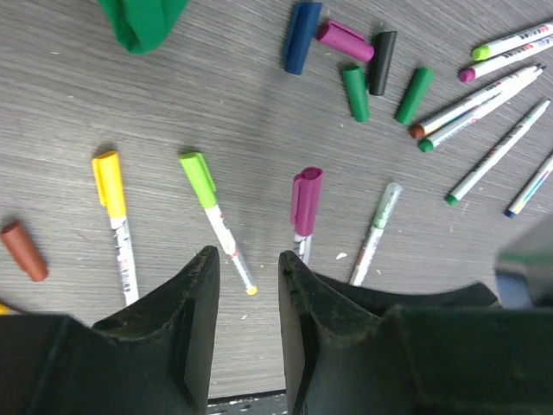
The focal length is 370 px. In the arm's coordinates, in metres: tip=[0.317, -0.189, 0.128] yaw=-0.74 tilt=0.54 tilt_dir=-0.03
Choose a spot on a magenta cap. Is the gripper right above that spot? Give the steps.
Magenta cap: pixel (338, 36)
Where the gripper would land: (175, 157)
Error right in the picture ~ 0.104 m
Error up in the picture ~ 0.067 m
Picture right, in the arm's axes = (cos(yaw), sin(yaw)) = (cos(-0.74), sin(-0.74)) = (0.738, -0.674)
Picture up, in the arm's axes = (-sin(yaw), cos(yaw)) = (0.674, 0.738)
Move = error right * picture right + error up * picture up = 0.104 * (0.738, -0.674) + 0.067 * (0.674, 0.738) = (0.122, -0.021) m
Goal = tip + move = (0.317, -0.189) + (0.122, -0.021) = (0.439, -0.210) m
Distance to move = sqrt(0.122**2 + (-0.021)**2) = 0.124 m
Lined up (within 0.02 m)? 0.124 >= 0.02, so no
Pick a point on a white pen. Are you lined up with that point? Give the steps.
White pen: pixel (394, 189)
Where the gripper would land: (175, 157)
Error right in the picture ~ 0.186 m
Error up in the picture ~ -0.058 m
Picture right, in the arm's axes = (cos(yaw), sin(yaw)) = (cos(-0.74), sin(-0.74)) = (0.738, -0.674)
Picture up, in the arm's axes = (-sin(yaw), cos(yaw)) = (0.674, 0.738)
Move = error right * picture right + error up * picture up = 0.186 * (0.738, -0.674) + (-0.058) * (0.674, 0.738) = (0.098, -0.168) m
Goal = tip + move = (0.317, -0.189) + (0.098, -0.168) = (0.415, -0.357) m
Distance to move = sqrt(0.098**2 + (-0.168)**2) = 0.194 m
Lined up (within 0.02 m)? 0.194 >= 0.02, so no
